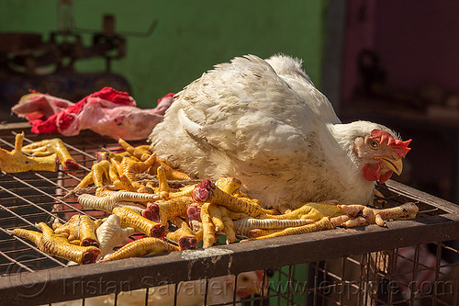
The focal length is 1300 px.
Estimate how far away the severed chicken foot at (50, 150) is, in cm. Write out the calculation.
Edges: (23, 146), (77, 169)
Actual size ≈ 8.4 cm
Apparent size = √((77 - 23)² + (169 - 146)²) = 59 px
Depth = focal length × actual size / apparent size = 1300 × 8.4 / 59 = 185.1 cm
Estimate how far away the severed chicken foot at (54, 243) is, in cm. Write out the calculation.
Edges: (17, 228), (92, 262)
Actual size ≈ 9.5 cm
Apparent size = √((92 - 17)² + (262 - 228)²) = 82 px
Depth = focal length × actual size / apparent size = 1300 × 9.5 / 82 = 150.6 cm
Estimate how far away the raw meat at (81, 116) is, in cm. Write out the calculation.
Edges: (13, 106), (163, 118)
Actual size ≈ 22.8 cm
Apparent size = √((163 - 13)² + (118 - 106)²) = 150 px
Depth = focal length × actual size / apparent size = 1300 × 22.8 / 150 = 197.6 cm
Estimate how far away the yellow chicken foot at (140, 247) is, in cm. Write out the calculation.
Edges: (100, 259), (180, 250)
Actual size ≈ 9.1 cm
Apparent size = √((180 - 100)² + (259 - 250)²) = 81 px
Depth = focal length × actual size / apparent size = 1300 × 9.1 / 81 = 146.0 cm
